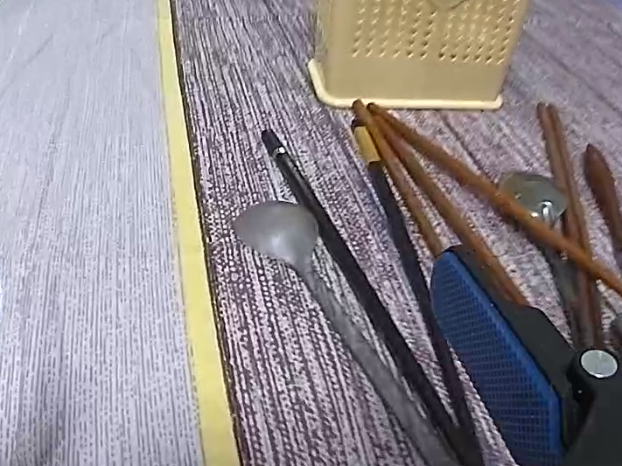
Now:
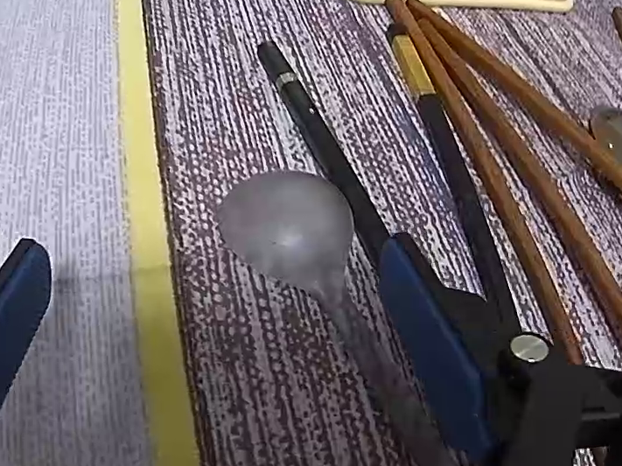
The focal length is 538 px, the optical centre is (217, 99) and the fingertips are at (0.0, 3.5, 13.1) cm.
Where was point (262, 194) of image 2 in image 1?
[261, 213]
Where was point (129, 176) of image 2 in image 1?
[176, 203]
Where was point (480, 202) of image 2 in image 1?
[407, 225]
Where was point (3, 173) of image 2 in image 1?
[93, 198]
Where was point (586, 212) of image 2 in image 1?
[488, 233]
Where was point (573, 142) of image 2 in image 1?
[483, 192]
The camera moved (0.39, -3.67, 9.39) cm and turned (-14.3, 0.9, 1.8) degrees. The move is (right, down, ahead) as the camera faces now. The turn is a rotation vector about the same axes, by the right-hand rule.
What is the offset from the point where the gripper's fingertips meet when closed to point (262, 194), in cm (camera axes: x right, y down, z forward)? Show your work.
In image 1: (261, 213)
Lens distortion: small
Without the rotation = (261, 213) rotated by (14.3, -0.9, -1.8) degrees = (253, 76)
Parallax in y = 76 - 194 = -118 px
Pixels from centre = 76 - 99 = -23 px
Depth = (focal length * move down - pixels from centre * move ahead) / parallax = (538 * (-3.67) - (-23) * 9.39) / (-118) = (-1974.46 - (-215.97)) / (-118) = -1758.49 / (-118) = 14.9 cm
Right of the camera = (x - centre x) * depth / focal length = (262 - 217) * 14.9 / 538 = 1.2 cm
Down from the camera = (y - centre y) * depth / focal length = (194 - 99) * 14.9 / 538 = 2.6 cm
From the fingertips = (right, down, depth) - fingertips = (1.2, 2.6, 14.9) - (0.0, 3.5, 13.1) = (1.2, -0.9, 1.8) cm
Would closing now pinch that exact spot? no
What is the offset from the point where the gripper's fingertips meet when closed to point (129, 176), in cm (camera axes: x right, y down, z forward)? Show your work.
In image 1: (176, 203)
Lens distortion: small
Without the rotation = (176, 203) rotated by (14.3, -0.9, -1.8) degrees = (169, 69)
Parallax in y = 69 - 176 = -107 px
Pixels from centre = 69 - 99 = -30 px
Depth = (focal length * move down - pixels from centre * move ahead) / parallax = (538 * (-3.67) - (-30) * 9.39) / (-107) = (-1974.46 - (-281.7)) / (-107) = -1692.76 / (-107) = 15.8 cm
Right of the camera = (x - centre x) * depth / focal length = (129 - 217) * 15.8 / 538 = -2.6 cm
Down from the camera = (y - centre y) * depth / focal length = (176 - 99) * 15.8 / 538 = 2.3 cm
From the fingertips = (right, down, depth) - fingertips = (-2.6, 2.3, 15.8) - (0.0, 3.5, 13.1) = (-2.6, -1.2, 2.7) cm
Would closing now pinch that exact spot? no
